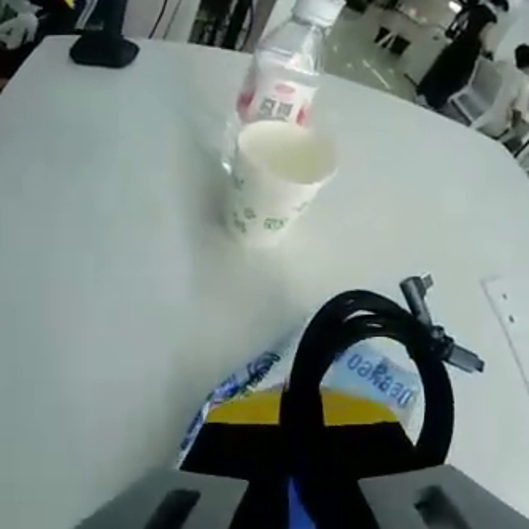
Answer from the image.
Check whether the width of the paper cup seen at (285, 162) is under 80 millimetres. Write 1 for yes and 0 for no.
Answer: 1
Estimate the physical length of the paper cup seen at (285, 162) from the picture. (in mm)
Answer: 94 millimetres end to end.
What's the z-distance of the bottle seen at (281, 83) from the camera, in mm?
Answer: 230 millimetres from the camera.
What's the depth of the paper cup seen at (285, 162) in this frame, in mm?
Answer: Close to 245 millimetres.
